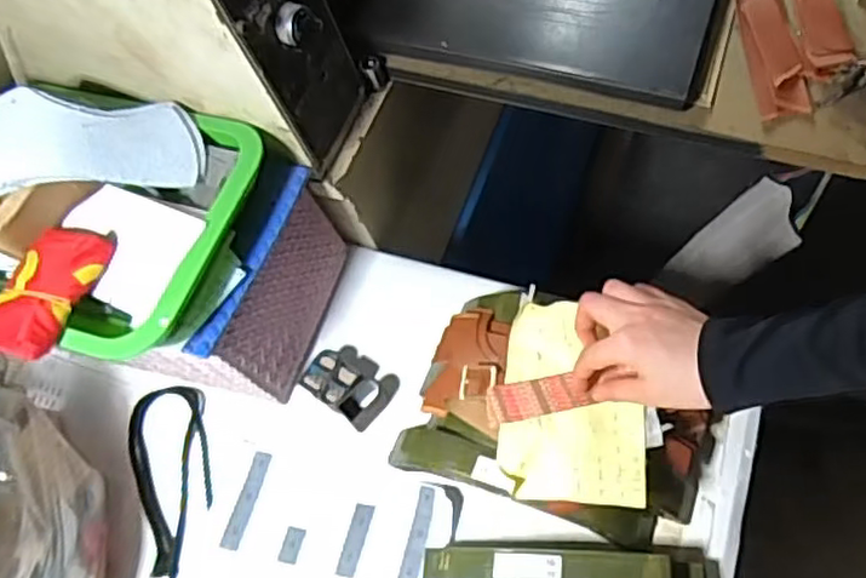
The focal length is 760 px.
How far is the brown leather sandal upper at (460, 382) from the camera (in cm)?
61.2
